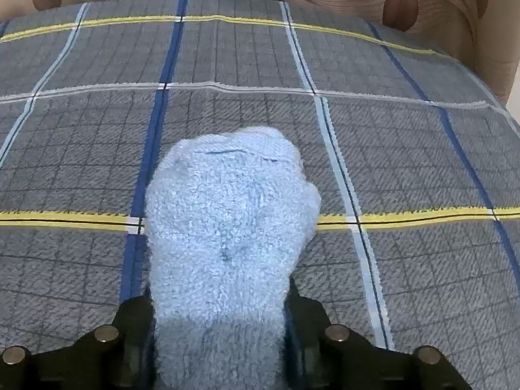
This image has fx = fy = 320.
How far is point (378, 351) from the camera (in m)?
0.069
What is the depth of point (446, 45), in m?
0.316
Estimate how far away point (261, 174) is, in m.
0.107
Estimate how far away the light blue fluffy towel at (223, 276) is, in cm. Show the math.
Real size ~ 4.4 cm
Endpoints: (150, 267), (288, 285)
Apparent size = sqrt((288 - 150)**2 + (285 - 267)**2) = 139 px
Distance from the camera = focal length * real size / apparent size = 320 * 4.4 / 139 = 10.1 cm
